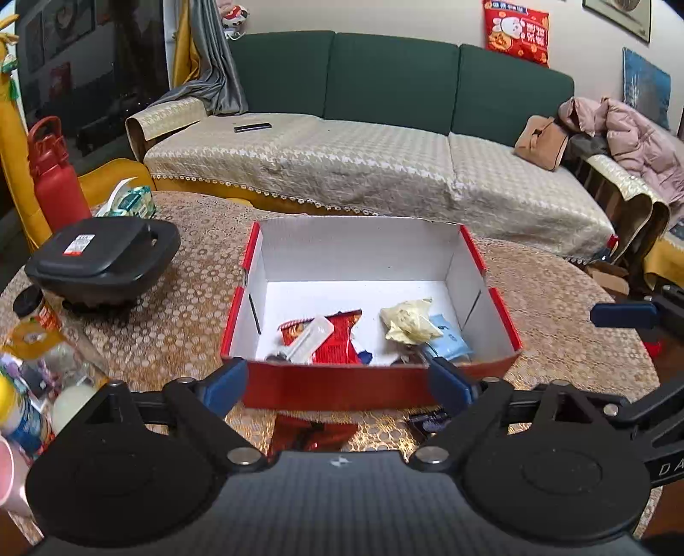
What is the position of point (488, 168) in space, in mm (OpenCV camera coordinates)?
(548, -423, 1020)

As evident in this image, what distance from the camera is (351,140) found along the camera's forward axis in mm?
1134

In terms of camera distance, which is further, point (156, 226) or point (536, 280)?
point (536, 280)

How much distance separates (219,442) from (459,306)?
405 millimetres

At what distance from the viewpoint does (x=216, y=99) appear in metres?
1.42

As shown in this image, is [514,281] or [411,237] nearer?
[411,237]

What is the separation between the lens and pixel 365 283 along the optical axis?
47.0 centimetres

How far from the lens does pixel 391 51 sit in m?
1.22

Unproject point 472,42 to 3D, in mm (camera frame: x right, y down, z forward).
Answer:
(681, -1226, 1164)

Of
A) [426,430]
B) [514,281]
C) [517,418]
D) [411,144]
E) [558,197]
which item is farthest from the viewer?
[411,144]

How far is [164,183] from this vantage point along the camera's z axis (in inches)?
48.09

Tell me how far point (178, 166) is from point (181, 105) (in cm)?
42.4

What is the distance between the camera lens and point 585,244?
0.90 m

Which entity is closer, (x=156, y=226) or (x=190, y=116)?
(x=156, y=226)

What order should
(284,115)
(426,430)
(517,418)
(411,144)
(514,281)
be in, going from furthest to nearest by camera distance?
(284,115) → (411,144) → (514,281) → (426,430) → (517,418)

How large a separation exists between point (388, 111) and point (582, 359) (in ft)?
4.54

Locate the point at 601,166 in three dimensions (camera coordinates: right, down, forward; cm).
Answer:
(107.4, -48.3, 90.5)

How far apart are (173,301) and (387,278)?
1.065ft

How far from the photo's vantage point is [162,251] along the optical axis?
38.0 centimetres

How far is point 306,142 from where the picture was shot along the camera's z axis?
109.6cm

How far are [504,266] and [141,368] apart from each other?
59.7 cm

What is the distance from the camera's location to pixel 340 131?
4.069 feet

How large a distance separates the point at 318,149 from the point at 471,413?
3.576 ft
